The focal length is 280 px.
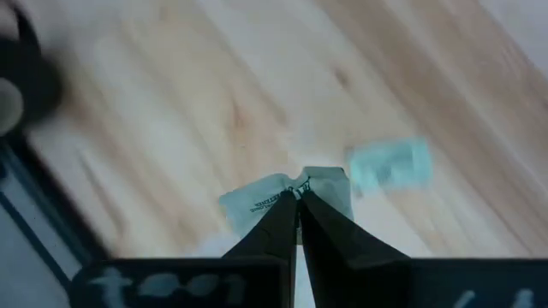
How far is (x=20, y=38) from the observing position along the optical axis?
0.813ft

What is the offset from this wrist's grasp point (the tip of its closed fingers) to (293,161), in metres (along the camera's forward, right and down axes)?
(0.124, 0.004, -0.016)

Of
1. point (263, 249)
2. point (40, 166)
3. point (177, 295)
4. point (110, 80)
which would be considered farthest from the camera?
point (40, 166)

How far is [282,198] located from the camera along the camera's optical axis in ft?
0.32

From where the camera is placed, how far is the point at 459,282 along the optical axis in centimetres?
3.5

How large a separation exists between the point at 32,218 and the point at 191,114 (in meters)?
0.23

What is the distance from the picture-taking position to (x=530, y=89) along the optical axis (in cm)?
18.7

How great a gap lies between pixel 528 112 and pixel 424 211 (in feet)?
0.32

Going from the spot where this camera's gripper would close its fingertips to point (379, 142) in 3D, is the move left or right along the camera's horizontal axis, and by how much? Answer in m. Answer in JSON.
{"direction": "right", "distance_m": 0.070}

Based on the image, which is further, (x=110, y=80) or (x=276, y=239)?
(x=110, y=80)

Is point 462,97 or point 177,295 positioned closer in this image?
point 177,295

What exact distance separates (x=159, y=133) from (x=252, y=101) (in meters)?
0.10

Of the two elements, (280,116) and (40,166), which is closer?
(280,116)

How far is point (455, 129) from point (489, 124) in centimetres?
2.2

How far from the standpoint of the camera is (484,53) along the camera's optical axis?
19.0cm

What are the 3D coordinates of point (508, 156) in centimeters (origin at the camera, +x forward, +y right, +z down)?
(19.5, 16.5, 0.0)

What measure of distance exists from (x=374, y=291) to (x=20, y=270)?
1.446ft

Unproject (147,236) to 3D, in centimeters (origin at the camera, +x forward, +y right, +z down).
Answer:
(28.1, -13.1, 8.1)

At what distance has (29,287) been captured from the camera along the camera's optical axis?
0.33 metres

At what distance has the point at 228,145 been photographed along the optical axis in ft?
0.81

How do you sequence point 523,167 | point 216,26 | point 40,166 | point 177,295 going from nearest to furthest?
point 177,295 < point 523,167 < point 216,26 < point 40,166

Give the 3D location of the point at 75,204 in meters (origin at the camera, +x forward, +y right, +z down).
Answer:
(0.299, -0.218, 0.052)

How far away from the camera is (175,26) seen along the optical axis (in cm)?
24.3

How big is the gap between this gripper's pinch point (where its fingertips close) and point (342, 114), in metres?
0.13

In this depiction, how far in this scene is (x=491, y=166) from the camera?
0.20 meters

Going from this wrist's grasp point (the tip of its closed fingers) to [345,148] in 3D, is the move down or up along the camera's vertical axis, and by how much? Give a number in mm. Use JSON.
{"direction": "up", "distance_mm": 26}

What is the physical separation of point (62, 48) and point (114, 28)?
66 millimetres
